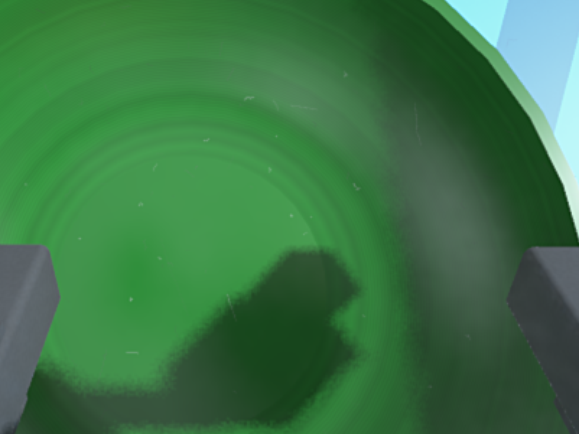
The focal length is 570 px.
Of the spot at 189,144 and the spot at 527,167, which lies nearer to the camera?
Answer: the spot at 527,167
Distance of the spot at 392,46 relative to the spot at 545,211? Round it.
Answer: 5 centimetres
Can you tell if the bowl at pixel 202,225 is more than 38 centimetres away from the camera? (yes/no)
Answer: no
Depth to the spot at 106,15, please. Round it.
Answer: 14 centimetres
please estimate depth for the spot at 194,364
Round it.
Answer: 17 centimetres
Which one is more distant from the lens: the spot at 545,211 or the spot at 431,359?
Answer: the spot at 431,359
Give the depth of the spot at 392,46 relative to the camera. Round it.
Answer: 14 centimetres
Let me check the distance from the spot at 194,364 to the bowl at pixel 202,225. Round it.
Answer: 4 centimetres
